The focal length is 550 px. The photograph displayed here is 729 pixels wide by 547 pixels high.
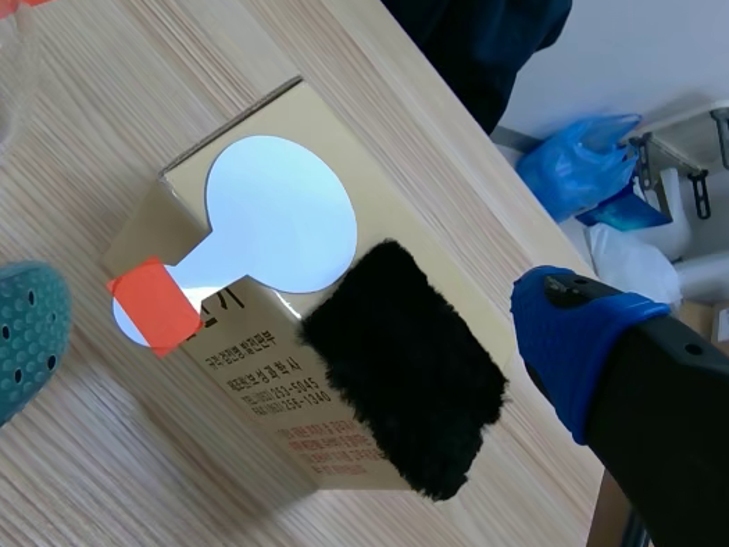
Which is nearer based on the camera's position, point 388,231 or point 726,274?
point 388,231

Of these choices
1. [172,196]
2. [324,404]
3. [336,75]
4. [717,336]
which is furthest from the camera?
[717,336]

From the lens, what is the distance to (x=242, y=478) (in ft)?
0.91

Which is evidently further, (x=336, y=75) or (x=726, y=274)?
(x=726, y=274)

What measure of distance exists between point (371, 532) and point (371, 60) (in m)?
0.35

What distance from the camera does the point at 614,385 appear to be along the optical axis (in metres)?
0.09

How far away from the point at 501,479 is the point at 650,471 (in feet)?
1.10

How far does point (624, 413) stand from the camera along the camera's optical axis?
85 millimetres

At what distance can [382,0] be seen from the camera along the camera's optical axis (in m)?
0.53

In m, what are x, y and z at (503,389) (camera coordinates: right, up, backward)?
(0.063, -0.053, -0.250)

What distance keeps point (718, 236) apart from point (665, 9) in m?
1.10

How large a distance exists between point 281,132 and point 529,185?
1654mm

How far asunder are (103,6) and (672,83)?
1761 mm

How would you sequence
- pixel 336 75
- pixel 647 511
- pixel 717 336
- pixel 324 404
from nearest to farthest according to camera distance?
pixel 647 511, pixel 324 404, pixel 336 75, pixel 717 336

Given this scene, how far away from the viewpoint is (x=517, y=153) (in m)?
1.85

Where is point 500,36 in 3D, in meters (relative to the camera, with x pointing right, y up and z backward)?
(0.144, 0.252, -0.580)

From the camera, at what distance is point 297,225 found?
0.22 meters

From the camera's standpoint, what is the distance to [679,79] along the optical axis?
1.63 meters

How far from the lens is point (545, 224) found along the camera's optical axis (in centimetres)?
52.6

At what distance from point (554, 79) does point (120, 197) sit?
5.049 feet

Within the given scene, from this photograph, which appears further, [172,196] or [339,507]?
[339,507]

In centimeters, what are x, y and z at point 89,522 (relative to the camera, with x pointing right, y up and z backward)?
(-12.1, -11.0, -23.2)

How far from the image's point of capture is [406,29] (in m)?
0.54
